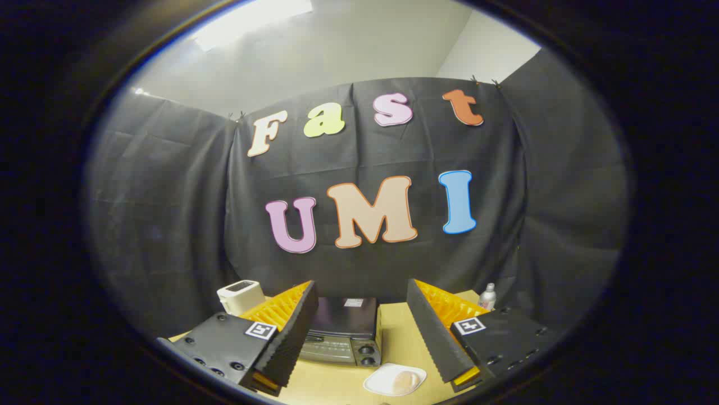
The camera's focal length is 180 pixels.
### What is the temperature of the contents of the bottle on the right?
The photo cannot show that.

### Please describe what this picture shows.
A fisheye view shows two black and yellow gripper fingers above a table with a toaster oven, in front of a dark curtain bearing colourful letters that spell "Fast UMI".

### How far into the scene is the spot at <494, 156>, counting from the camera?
Close to 0.665 m.

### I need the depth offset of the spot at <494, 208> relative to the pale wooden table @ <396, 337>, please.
Approximately 0.185 m.

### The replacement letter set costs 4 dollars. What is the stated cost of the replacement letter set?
4 dollars.

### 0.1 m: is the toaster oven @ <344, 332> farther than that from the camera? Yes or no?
yes

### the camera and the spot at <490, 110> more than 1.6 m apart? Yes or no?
no

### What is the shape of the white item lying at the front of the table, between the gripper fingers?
It appears roughly oval.

